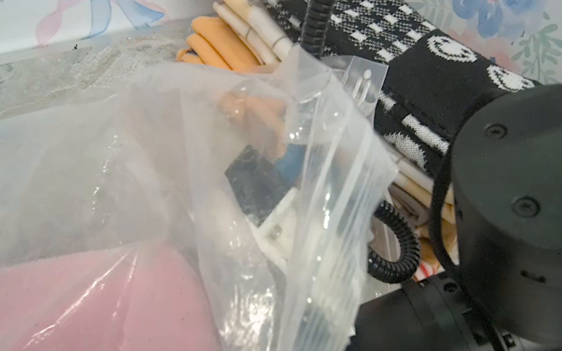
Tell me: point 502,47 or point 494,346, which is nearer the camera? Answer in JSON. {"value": "point 494,346"}
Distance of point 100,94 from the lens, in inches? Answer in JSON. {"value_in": 19.0}
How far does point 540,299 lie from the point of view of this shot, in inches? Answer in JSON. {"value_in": 4.5}
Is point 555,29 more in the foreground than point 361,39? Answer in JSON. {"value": false}
